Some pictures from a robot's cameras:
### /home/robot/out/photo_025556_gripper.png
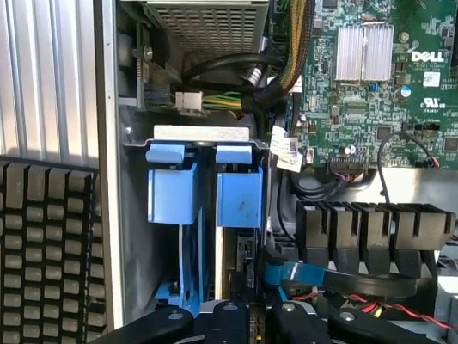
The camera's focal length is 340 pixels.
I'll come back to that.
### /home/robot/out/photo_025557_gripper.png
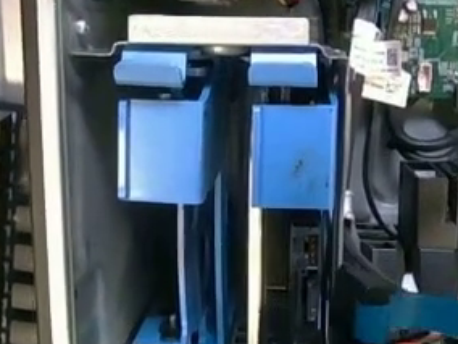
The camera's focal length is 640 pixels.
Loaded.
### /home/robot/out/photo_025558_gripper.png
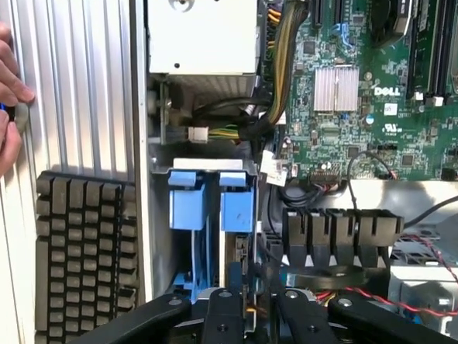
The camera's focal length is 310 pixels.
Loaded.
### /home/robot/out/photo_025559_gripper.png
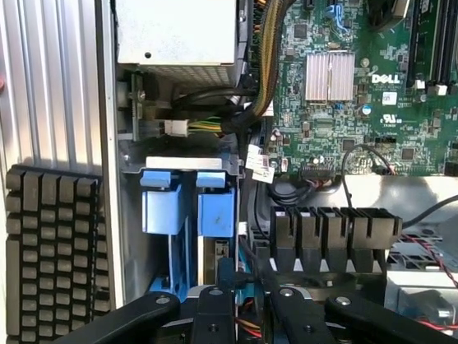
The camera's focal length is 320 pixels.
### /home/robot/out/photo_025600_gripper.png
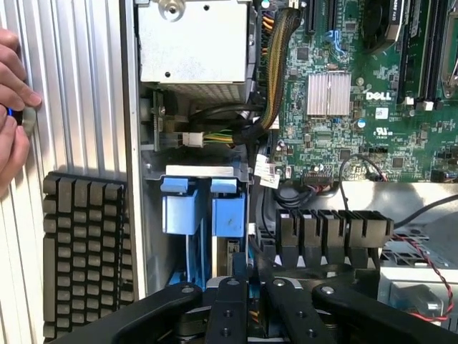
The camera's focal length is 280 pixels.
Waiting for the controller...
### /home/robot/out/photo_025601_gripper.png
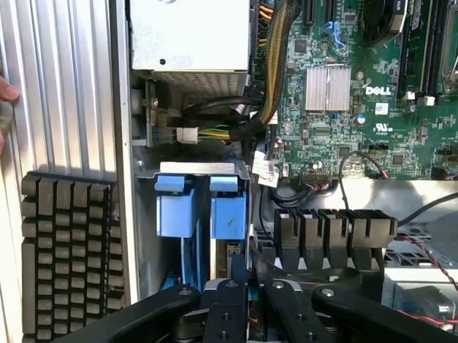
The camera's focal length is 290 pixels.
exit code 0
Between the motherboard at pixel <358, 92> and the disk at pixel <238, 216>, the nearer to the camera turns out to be the disk.
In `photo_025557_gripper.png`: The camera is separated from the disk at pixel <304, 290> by 17.1 centimetres.
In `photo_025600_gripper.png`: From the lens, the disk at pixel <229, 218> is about 18.7 centimetres away.
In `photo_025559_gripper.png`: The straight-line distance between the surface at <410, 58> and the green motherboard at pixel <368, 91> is 4.6 centimetres.
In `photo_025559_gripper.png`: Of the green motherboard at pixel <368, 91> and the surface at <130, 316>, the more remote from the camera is the green motherboard at pixel <368, 91>.
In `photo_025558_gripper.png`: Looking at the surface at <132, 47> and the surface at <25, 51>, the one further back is the surface at <25, 51>.
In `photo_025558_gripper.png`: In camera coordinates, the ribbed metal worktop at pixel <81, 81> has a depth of 35.2 centimetres.
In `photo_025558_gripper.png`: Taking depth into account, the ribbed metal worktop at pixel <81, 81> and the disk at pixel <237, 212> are 26.8 centimetres apart.
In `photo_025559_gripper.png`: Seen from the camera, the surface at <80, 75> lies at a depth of 33.8 centimetres.
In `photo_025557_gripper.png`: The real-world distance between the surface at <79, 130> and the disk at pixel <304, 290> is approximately 7.2 centimetres.
